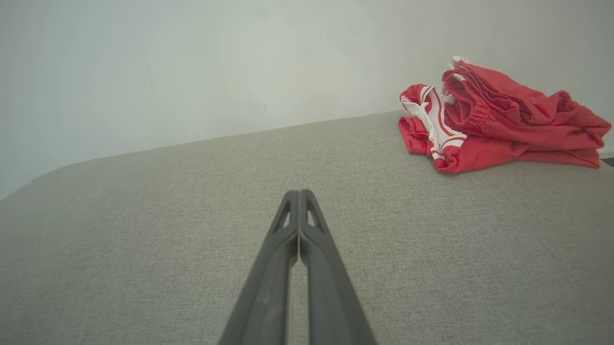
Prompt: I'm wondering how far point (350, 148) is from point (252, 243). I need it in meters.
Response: roughly 0.199 meters

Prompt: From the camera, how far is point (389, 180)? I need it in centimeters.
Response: roughly 27.5 centimeters

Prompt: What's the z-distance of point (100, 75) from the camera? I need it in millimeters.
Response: roughly 579 millimeters

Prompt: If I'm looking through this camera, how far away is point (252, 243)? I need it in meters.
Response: roughly 0.233 meters

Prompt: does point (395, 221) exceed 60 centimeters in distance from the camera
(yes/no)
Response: no

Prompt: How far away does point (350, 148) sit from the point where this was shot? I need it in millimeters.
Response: roughly 345 millimeters

